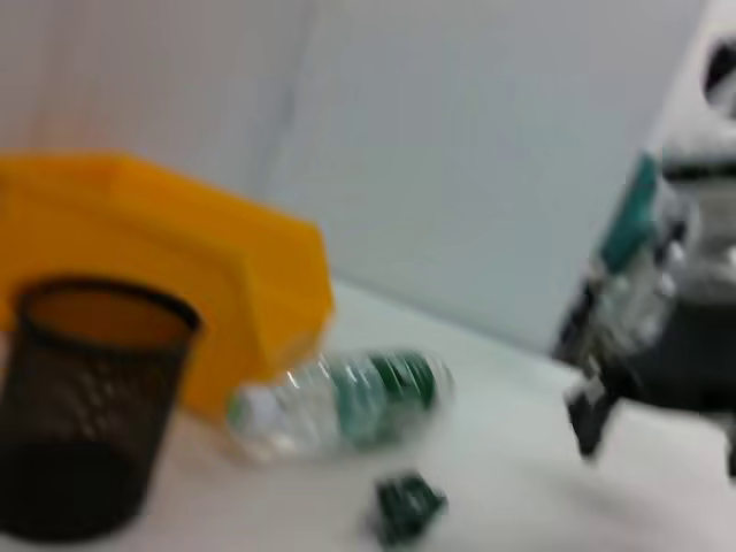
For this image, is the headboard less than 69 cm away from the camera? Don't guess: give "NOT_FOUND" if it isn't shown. NOT_FOUND
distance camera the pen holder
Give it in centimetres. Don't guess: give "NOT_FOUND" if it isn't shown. Around 32.4 cm.
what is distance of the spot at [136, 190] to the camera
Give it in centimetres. Around 61.6 cm.
